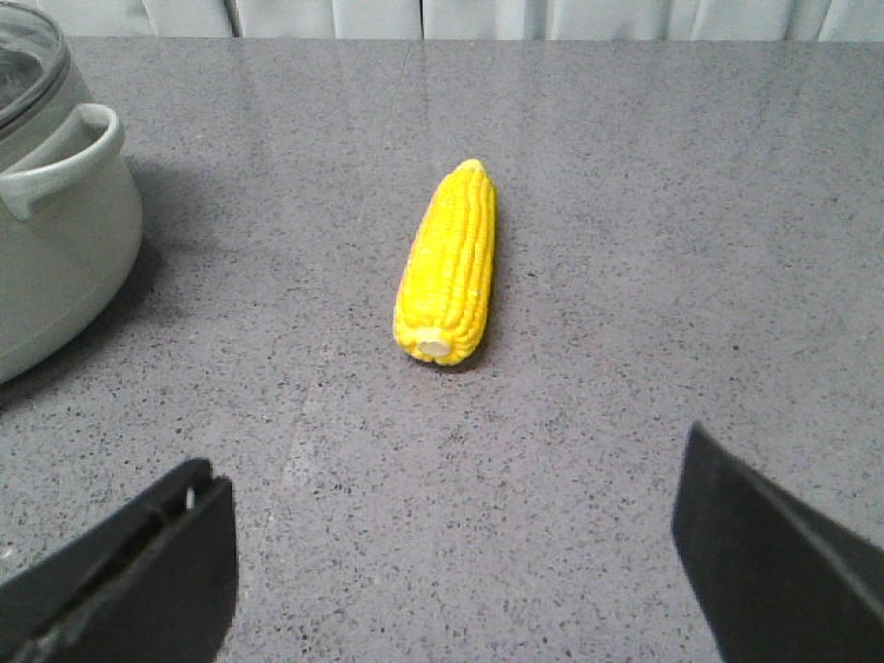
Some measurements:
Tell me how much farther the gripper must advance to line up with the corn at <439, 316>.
235 millimetres
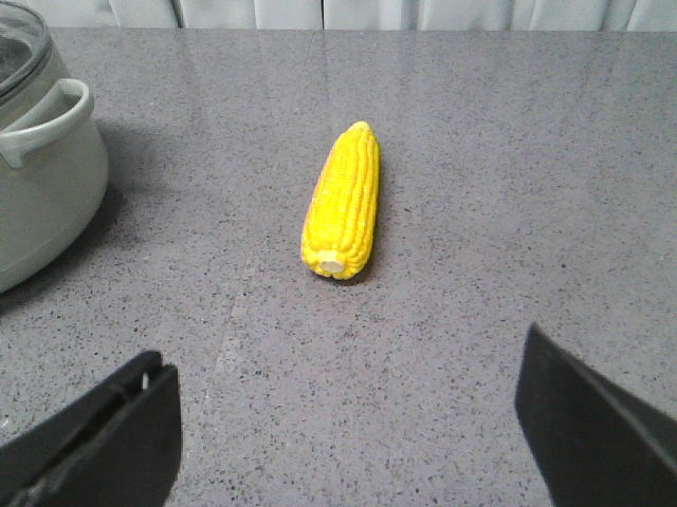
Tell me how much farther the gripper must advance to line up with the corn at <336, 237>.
237 millimetres
